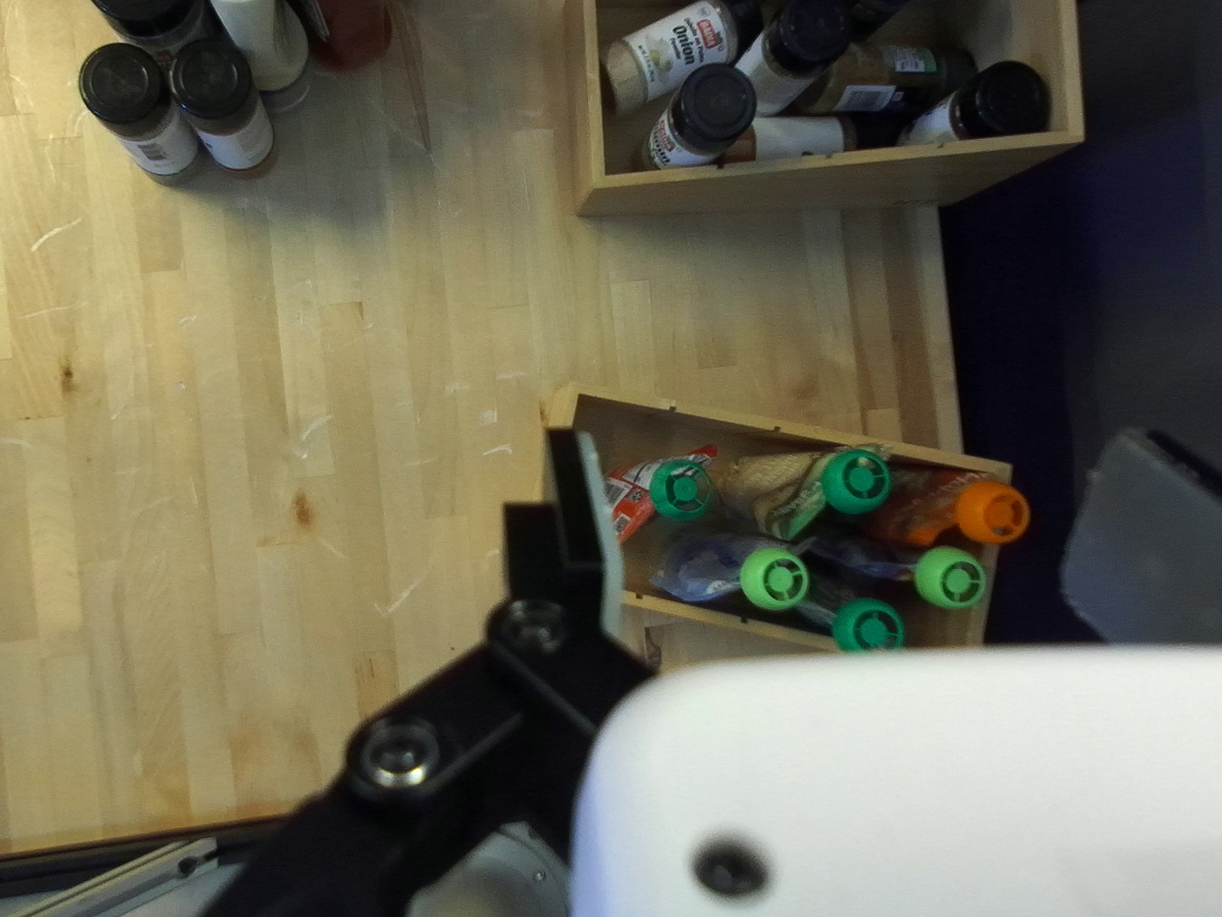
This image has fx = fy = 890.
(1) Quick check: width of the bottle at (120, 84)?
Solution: 0.038 meters
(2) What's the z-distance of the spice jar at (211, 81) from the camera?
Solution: 0.480 meters
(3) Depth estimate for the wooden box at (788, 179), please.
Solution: 0.547 meters
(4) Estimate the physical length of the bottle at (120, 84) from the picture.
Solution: 0.089 meters
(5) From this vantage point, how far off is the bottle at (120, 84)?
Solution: 0.478 meters
